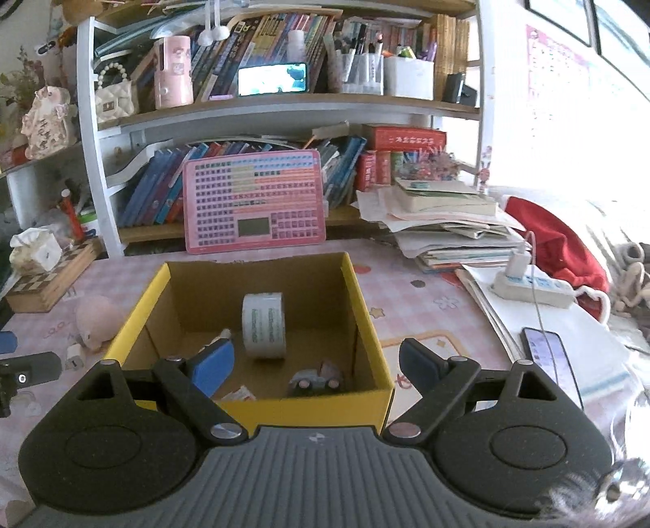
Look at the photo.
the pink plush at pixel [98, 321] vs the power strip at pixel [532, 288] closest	pink plush
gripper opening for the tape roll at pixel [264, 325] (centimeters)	4.8
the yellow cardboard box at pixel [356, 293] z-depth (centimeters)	30.4
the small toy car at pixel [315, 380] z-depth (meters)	0.292
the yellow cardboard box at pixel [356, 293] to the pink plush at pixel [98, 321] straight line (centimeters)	36.0
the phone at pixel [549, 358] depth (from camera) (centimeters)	30.9
